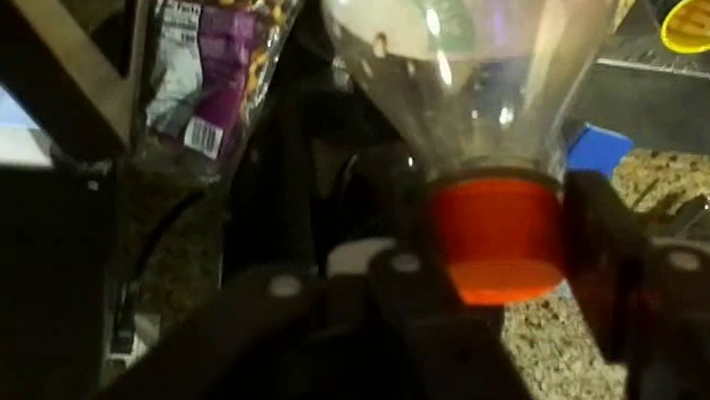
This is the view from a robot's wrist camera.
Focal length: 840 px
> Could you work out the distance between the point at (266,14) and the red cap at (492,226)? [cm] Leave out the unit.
52.2
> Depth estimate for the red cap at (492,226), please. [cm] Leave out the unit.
15.5
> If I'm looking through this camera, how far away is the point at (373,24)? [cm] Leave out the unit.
17.0
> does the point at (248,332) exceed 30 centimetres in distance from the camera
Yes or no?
No
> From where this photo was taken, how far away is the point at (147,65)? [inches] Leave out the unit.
26.2
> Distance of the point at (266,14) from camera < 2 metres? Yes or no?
Yes
